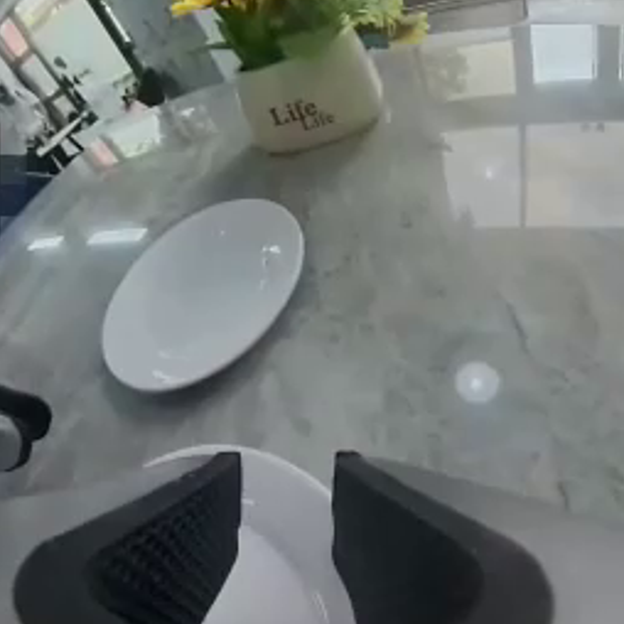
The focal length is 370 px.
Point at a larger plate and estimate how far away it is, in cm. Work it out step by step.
Pixel: (207, 291)
Endpoints: (117, 380), (286, 212)
Span in pixels = sqrt((286 - 117)**2 + (380 - 212)**2) = 238 px
Actual span ~ 15.1 cm
Distance = focal length * actual span / span in pixels = 370 * 15.1 / 238 = 23.5 cm
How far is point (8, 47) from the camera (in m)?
3.959
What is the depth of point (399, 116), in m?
0.288
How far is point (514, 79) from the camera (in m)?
0.262
